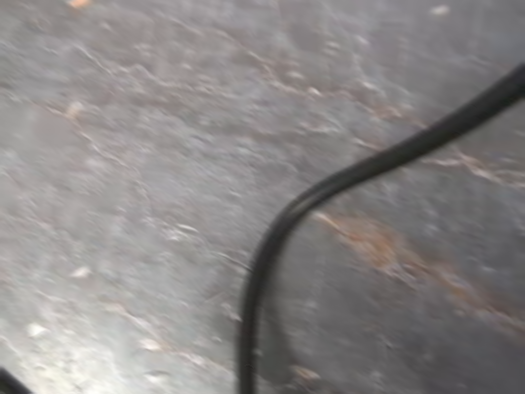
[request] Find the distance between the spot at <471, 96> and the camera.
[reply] around 135 mm
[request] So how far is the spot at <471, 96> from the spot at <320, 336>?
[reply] around 75 mm
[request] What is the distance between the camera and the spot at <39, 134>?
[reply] around 156 mm
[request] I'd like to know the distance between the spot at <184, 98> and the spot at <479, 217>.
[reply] around 92 mm
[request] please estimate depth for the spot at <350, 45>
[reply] around 142 mm
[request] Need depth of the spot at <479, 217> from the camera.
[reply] around 131 mm
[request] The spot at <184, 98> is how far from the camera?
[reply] around 148 mm
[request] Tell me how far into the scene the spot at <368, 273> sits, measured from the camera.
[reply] around 133 mm
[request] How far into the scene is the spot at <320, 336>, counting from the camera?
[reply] around 133 mm
